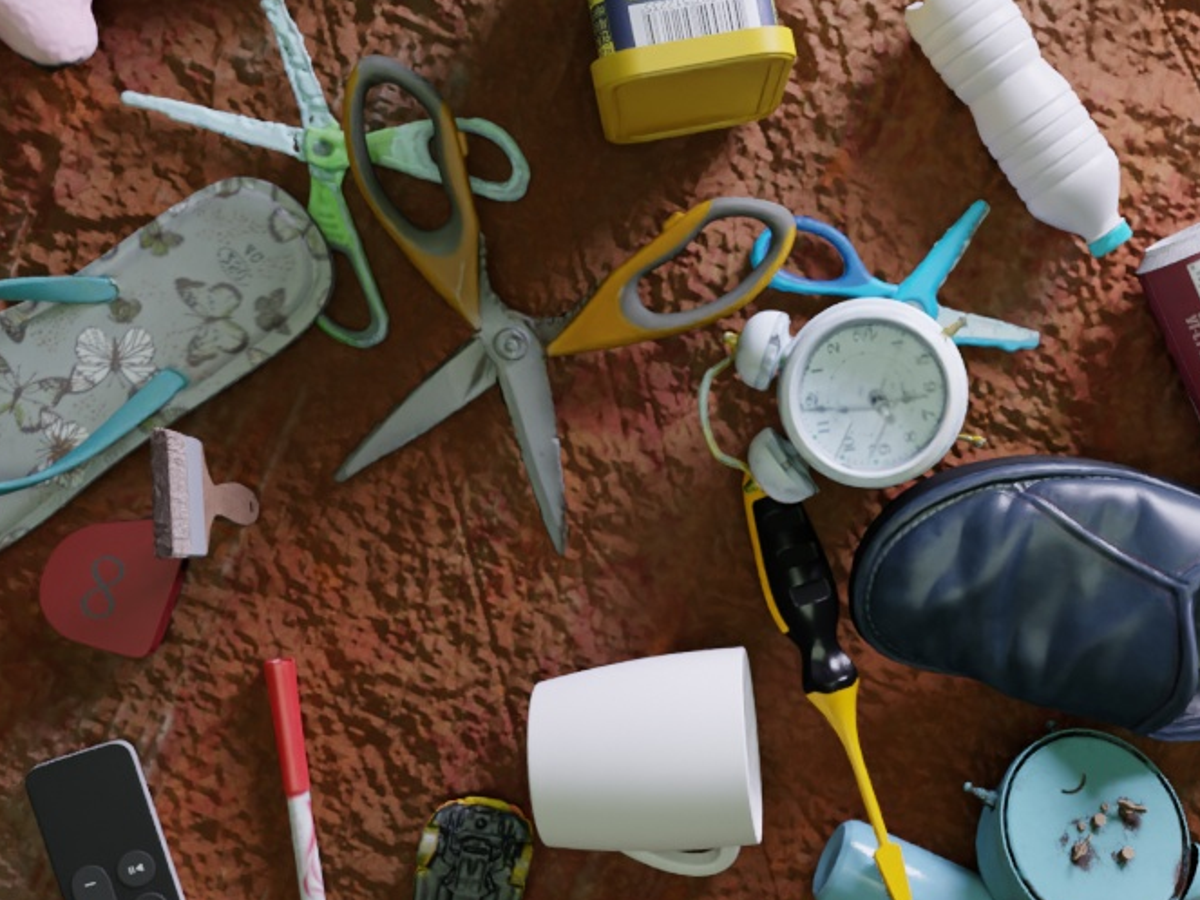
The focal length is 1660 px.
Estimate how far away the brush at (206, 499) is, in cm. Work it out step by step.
Edge pixels: (179, 432), (179, 559)
Physical size parallel to the image plane ~ 4.9 cm
Size in pixels = 559 - 432 = 127 px
Depth = focal length * physical size / size in pixels = 1660 * 4.9 / 127 = 64.0 cm
